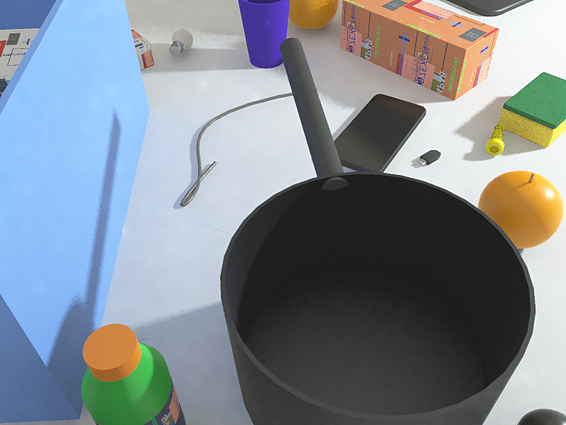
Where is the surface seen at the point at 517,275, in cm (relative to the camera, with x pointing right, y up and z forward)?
(15.6, -4.2, 37.0)

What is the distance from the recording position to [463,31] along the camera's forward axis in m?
0.680

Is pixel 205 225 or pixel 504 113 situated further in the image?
pixel 504 113

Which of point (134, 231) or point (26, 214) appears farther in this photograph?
point (134, 231)

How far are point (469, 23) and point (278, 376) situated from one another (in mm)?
507

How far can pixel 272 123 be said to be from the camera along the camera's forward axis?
67.5cm

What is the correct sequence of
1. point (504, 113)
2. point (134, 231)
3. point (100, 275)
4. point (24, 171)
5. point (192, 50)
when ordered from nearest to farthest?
point (24, 171)
point (100, 275)
point (134, 231)
point (504, 113)
point (192, 50)

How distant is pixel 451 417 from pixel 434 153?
0.370 m

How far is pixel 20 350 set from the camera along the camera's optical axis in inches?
13.68

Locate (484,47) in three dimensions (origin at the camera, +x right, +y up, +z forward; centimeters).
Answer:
(24.7, 20.1, 68.2)

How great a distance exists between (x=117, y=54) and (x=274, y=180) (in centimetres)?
20.6

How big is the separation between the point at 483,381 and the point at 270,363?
0.164m

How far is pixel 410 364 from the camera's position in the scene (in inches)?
17.23

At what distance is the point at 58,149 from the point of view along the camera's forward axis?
0.398m

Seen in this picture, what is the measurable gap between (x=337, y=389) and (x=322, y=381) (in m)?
0.014

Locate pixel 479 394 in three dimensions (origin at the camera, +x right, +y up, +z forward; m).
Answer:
(0.106, -0.098, 0.301)

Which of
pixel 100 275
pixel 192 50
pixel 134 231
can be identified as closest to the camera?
pixel 100 275

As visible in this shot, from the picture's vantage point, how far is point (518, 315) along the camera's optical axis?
0.364m

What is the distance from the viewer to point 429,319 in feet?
1.530

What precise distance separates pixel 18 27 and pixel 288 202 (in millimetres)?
398

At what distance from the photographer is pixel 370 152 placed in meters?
0.618

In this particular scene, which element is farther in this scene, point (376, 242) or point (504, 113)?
point (504, 113)

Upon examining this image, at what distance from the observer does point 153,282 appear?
0.507 meters
